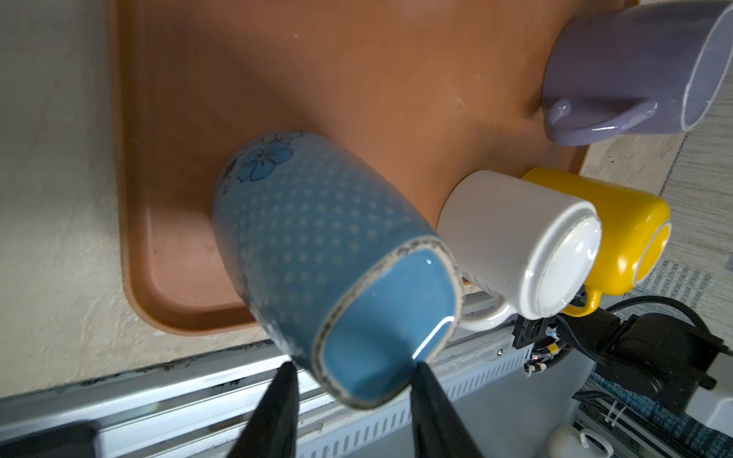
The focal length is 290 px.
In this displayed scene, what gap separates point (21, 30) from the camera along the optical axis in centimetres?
9.5

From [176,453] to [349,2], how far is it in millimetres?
268

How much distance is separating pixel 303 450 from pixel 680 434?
69.6 cm

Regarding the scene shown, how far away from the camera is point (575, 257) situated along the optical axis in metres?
0.19

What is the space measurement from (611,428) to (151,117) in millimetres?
887

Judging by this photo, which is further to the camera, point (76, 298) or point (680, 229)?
point (680, 229)

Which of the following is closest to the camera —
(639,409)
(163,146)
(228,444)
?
(163,146)

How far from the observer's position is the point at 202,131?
13.1 centimetres

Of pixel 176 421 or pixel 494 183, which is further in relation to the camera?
pixel 494 183

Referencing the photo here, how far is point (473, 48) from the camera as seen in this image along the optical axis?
192 mm

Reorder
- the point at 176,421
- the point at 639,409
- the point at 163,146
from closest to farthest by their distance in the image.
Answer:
the point at 163,146
the point at 176,421
the point at 639,409

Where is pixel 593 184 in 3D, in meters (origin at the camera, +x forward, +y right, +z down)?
(0.241, 0.189, -0.036)

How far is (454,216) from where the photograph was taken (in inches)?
8.81

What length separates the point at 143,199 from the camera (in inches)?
5.00

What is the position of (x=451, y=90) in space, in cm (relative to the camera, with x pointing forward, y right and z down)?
(19.5, 5.8, -9.0)

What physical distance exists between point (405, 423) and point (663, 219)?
0.29 metres

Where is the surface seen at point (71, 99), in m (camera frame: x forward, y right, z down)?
(0.108, -0.113, -0.047)

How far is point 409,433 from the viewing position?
331mm

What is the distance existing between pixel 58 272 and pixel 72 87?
0.07m

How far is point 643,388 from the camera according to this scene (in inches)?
12.57

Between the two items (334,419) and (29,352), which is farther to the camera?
(334,419)

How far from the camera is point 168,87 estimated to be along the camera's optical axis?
0.12 m

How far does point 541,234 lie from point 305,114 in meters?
0.15
